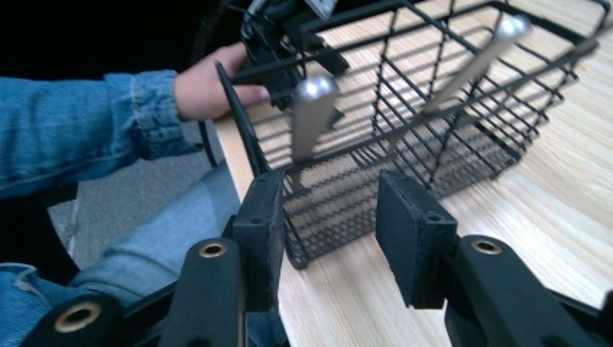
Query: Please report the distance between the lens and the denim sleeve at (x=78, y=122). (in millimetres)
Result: 310 millimetres
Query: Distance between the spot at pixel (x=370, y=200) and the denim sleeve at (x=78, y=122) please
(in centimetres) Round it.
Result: 29 centimetres
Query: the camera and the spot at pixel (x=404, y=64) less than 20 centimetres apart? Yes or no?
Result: no
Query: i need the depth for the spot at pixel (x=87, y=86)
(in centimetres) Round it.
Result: 32 centimetres
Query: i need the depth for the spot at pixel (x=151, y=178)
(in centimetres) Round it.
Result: 120 centimetres
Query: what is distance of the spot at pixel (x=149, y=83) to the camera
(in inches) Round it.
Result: 13 inches
